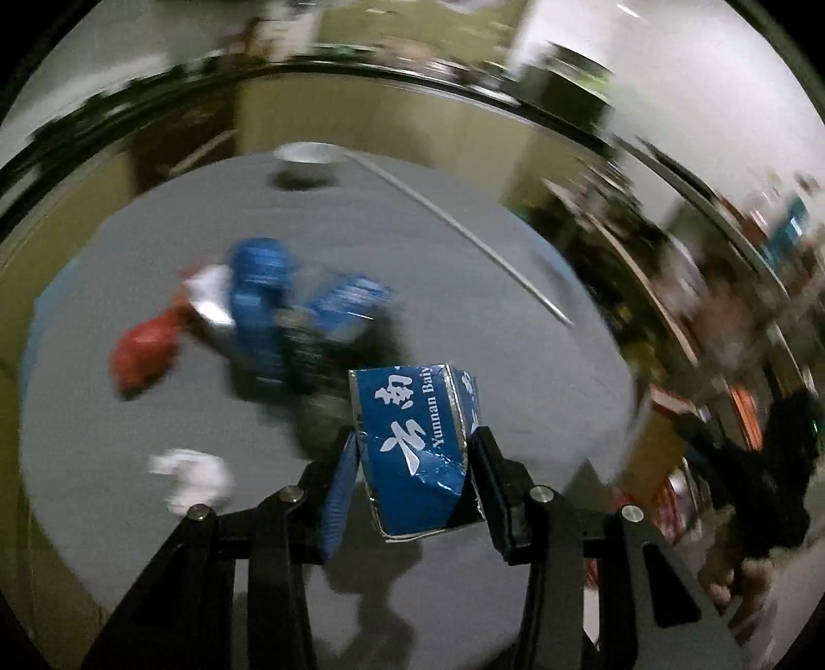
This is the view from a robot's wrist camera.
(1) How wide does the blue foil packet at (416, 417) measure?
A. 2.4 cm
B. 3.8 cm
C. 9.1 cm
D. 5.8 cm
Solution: B.
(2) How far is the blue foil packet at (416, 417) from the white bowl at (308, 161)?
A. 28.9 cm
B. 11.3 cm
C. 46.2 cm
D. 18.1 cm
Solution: C.
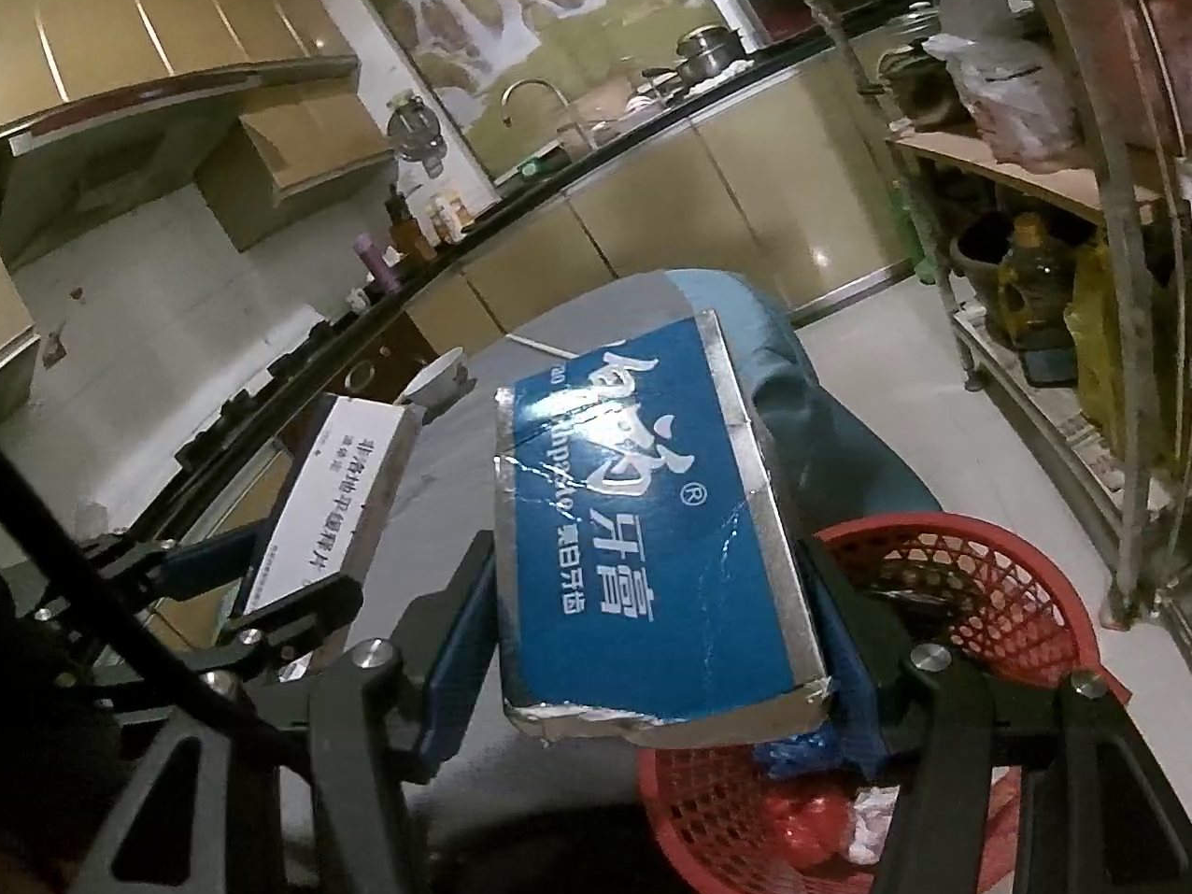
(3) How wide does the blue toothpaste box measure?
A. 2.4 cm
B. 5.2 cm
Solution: B.
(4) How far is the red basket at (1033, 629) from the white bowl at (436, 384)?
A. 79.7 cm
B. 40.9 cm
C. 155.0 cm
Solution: A.
